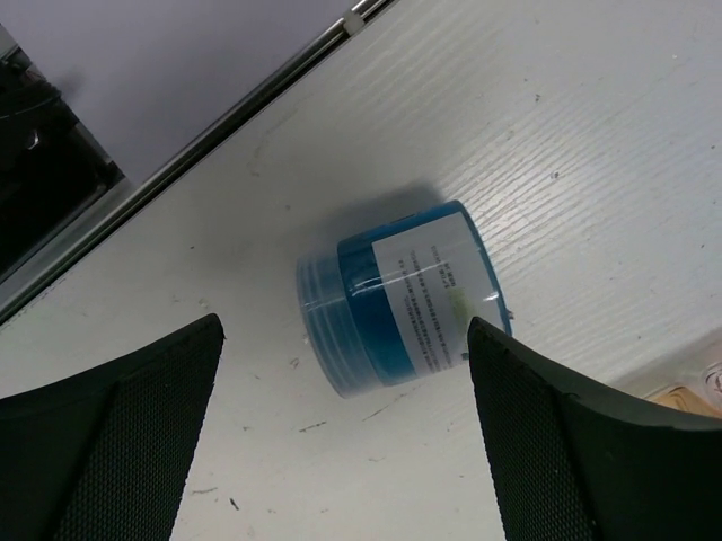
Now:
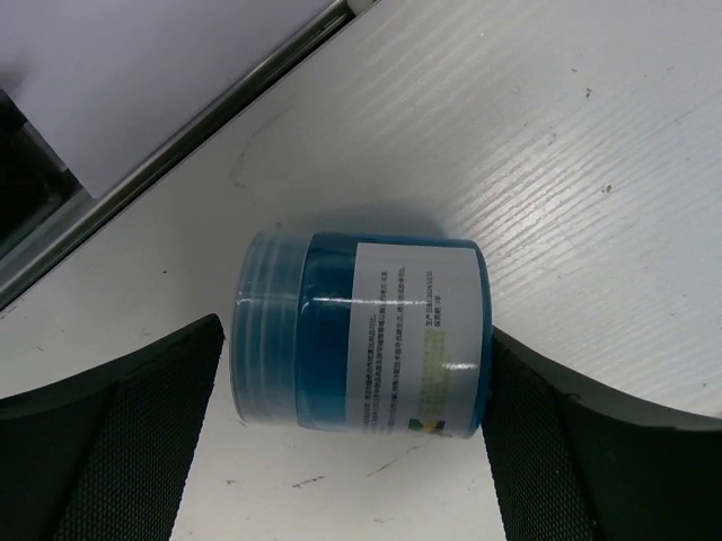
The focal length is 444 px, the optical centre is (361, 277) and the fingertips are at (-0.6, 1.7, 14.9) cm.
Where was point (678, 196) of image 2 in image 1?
[612, 181]
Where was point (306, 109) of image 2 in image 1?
[311, 111]
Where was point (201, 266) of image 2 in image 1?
[223, 243]
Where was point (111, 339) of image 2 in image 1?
[146, 306]
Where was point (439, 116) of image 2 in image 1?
[419, 117]
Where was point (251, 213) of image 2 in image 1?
[265, 198]
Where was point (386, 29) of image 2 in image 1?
[375, 47]
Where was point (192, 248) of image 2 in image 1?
[215, 228]
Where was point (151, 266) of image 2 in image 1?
[180, 243]
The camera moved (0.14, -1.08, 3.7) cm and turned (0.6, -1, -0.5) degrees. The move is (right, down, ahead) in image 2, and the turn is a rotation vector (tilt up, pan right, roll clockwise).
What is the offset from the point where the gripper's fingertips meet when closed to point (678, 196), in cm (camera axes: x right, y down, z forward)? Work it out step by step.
Same point in image 1: (612, 181)
Lens distortion: small
Without the rotation = (612, 181) rotated by (-0.6, 1, 0.5) degrees = (623, 187)
Parallax in x = 623 - 678 = -55 px
Pixels from centre = 623 - 361 = 262 px
Depth = (focal length * move right - pixels from centre * move ahead) / parallax = (444 * 0.14 - 262 * 3.7) / (-55) = (62.16 - 969.4) / (-55) = -907.24 / (-55) = 16.5 cm
Right of the camera ≈ 12.0 cm
Down from the camera ≈ -3.0 cm
Offset = (right, down, depth) - fingertips = (12.0, -3.0, 16.5) - (-0.6, 1.7, 14.9) = (12.6, -4.7, 1.6) cm
If I closed now, would that point be between the fingertips? no
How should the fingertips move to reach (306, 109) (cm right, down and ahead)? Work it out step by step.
Same point in image 1: (311, 111)
Lens distortion: small
Without the rotation = (311, 111) rotated by (-0.6, 1, 0.5) degrees = (320, 116)
Parallax in x = 320 - 306 = 14 px
Pixels from centre = 320 - 361 = -41 px
Depth = (focal length * move right - pixels from centre * move ahead) / parallax = (444 * 0.14 - (-41) * 3.7) / 14 = (62.16 - (-151.7)) / 14 = 213.86 / 14 = 15.3 cm
Right of the camera = (x - centre x) * depth / focal length = (306 - 361) * 15.3 / 444 = -1.9 cm
Down from the camera = (y - centre y) * depth / focal length = (109 - 277) * 15.3 / 444 = -5.8 cm
Offset = (right, down, depth) - fingertips = (-1.9, -5.8, 15.3) - (-0.6, 1.7, 14.9) = (-1.3, -7.5, 0.4) cm
If I closed now, would that point be between the fingertips? no
